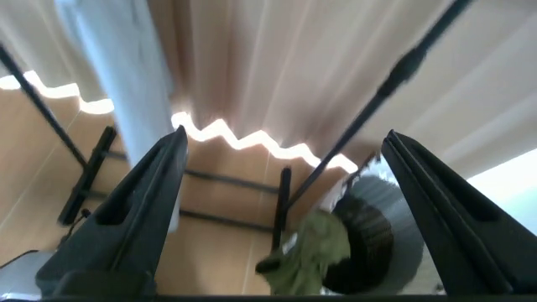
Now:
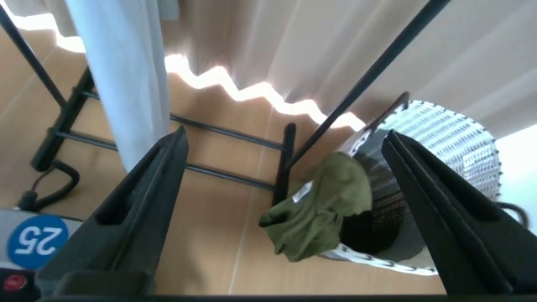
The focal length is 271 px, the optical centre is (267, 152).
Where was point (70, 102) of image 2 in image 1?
[91, 162]
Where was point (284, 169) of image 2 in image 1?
[281, 212]
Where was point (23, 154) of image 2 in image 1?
[51, 211]
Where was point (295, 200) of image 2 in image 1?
[284, 252]
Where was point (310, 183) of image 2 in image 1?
[296, 236]
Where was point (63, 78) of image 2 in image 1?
[84, 141]
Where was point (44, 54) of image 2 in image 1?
[68, 121]
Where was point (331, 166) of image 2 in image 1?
[312, 222]
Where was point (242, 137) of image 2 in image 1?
[242, 184]
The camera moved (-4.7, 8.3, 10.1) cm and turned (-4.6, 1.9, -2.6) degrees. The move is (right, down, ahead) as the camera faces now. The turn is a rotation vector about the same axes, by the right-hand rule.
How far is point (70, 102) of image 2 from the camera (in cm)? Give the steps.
Match in image 1: (91, 162)
Lens distortion: small
With the camera's turn undone = (91, 162) rotated by (4.6, -1.9, 2.6) degrees = (78, 132)
Shift in y = 132 - 102 = 30 px
Pixels from centre = 132 - 152 = -20 px
Depth = (focal length · move down - pixels from centre · move ahead) / shift = (271 · 8.3 - (-20) · 10.1) / 30 = (2249.3 - (-202)) / 30 = 2451.3 / 30 = 81.7 cm
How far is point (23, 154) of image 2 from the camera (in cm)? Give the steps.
Match in image 1: (51, 211)
Lens distortion: too large to triangulate
Depth by eye ≈ 73.1 cm
